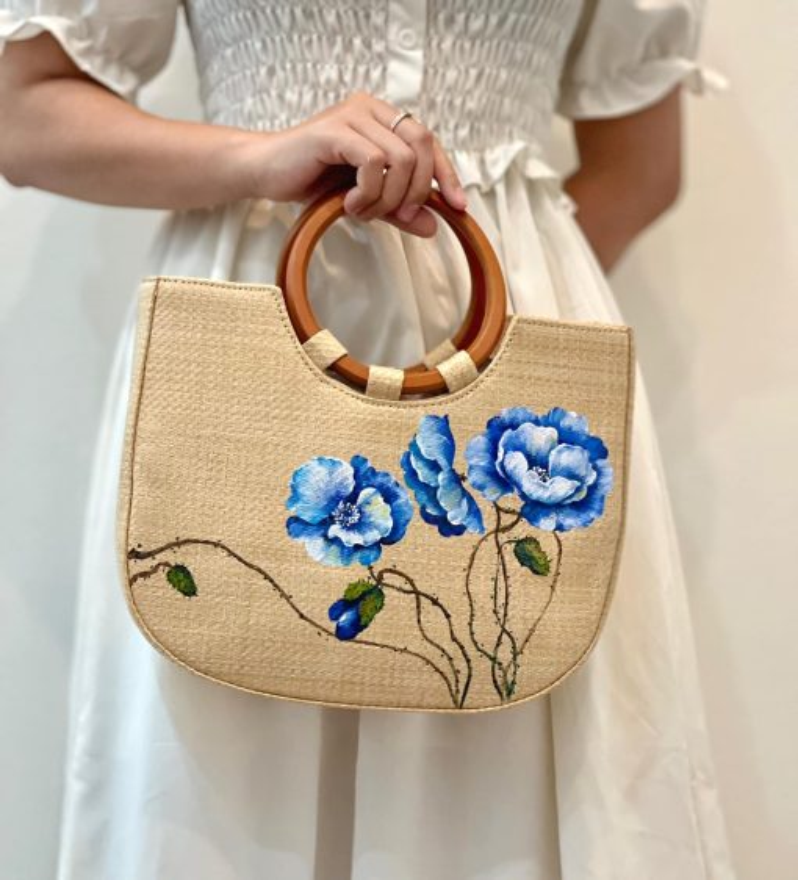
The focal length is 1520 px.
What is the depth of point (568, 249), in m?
1.06
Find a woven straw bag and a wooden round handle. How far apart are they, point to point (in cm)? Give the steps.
Woven straw bag: at (371, 490), depth ~ 87.7 cm
Wooden round handle: at (478, 310), depth ~ 93.4 cm
Gap across the image ~ 12.6 cm
Depth gap = 93.4 - 87.7 = 5.7 cm
Distance = sqrt(gap across the image**2 + depth gap**2) = sqrt(12.6**2 + 5.7**2) = 13.8 cm
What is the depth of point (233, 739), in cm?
91.7
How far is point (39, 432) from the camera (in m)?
1.24
